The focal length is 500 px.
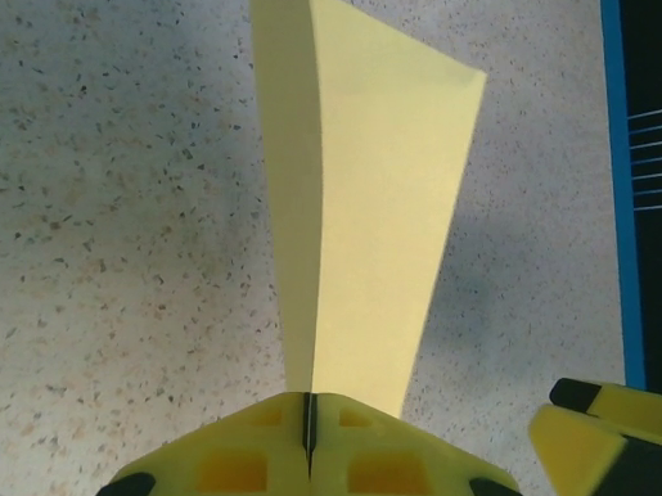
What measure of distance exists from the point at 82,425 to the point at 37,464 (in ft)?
0.055

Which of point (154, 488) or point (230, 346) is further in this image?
point (230, 346)

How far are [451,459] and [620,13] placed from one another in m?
0.725

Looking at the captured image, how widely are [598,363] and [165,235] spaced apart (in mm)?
440

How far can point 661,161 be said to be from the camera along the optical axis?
59.0cm

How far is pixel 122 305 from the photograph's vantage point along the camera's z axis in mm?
179

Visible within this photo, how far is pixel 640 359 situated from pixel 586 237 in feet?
0.663

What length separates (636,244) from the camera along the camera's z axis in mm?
603

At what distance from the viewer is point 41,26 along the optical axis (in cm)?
16.4

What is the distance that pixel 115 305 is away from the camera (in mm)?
177

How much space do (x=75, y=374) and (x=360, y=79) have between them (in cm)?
13.6

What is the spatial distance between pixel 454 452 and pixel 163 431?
0.482ft

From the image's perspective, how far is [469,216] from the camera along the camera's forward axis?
34.2cm

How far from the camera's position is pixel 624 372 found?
0.525 m

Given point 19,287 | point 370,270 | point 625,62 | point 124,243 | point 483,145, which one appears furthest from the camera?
point 625,62

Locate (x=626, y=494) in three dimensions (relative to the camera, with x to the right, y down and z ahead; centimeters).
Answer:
(10.0, 8.3, 17.5)

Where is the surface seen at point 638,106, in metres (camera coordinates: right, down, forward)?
(0.367, -0.170, 0.609)

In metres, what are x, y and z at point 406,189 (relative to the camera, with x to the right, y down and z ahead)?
(0.017, -0.014, 0.117)

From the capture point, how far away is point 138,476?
63 mm

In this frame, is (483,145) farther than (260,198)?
Yes

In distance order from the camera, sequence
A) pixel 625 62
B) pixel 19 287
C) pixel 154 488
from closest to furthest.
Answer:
pixel 154 488
pixel 19 287
pixel 625 62

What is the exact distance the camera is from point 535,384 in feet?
1.285
